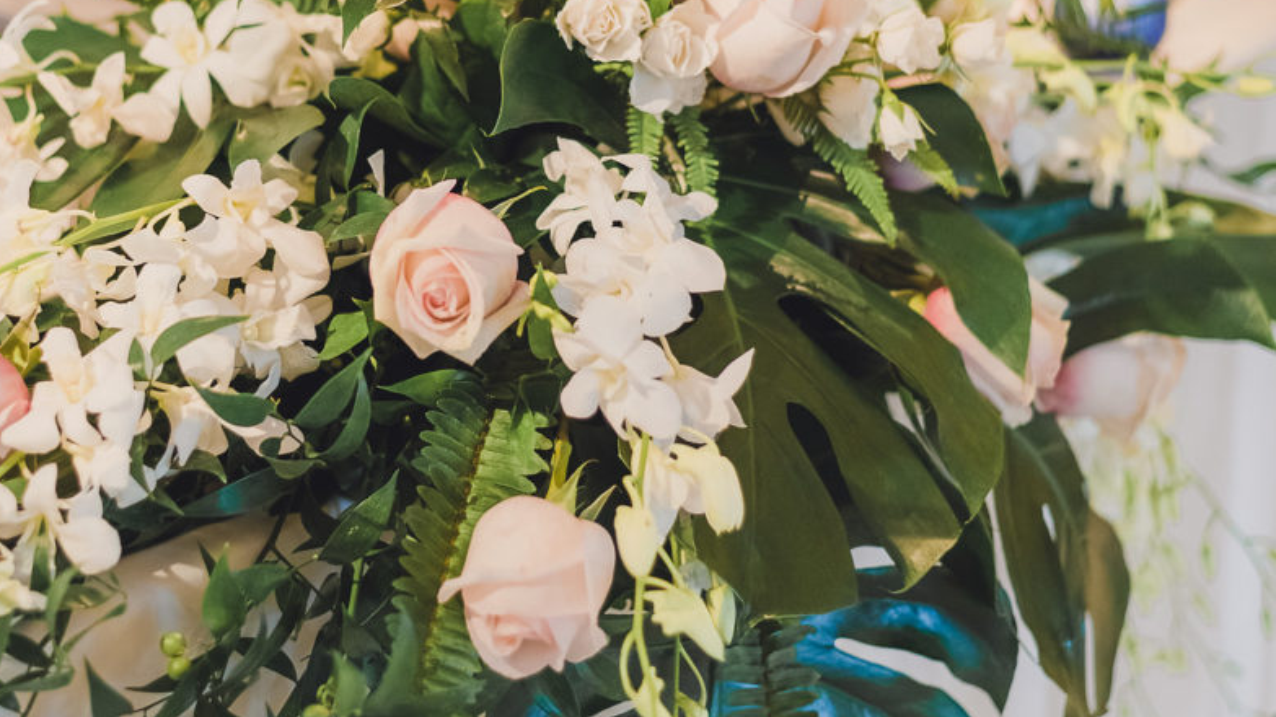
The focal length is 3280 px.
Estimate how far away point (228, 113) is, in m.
1.443
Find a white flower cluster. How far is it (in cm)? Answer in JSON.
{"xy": [113, 378], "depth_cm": 123.2}
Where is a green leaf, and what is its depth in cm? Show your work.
Position in the image: (1061, 564)
Edge pixels: (1034, 421), (1094, 712)
Size in the image = √((1094 − 1034)² + (712 − 421)²) = 297 px
Actual size ≈ 13.6 cm
Depth = focal length × actual size / size in the image = 3280 × 13.6 / 297 = 150.2 cm
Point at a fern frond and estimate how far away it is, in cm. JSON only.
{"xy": [442, 696], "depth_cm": 121.4}
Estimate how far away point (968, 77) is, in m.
1.503
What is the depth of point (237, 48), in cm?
141.7
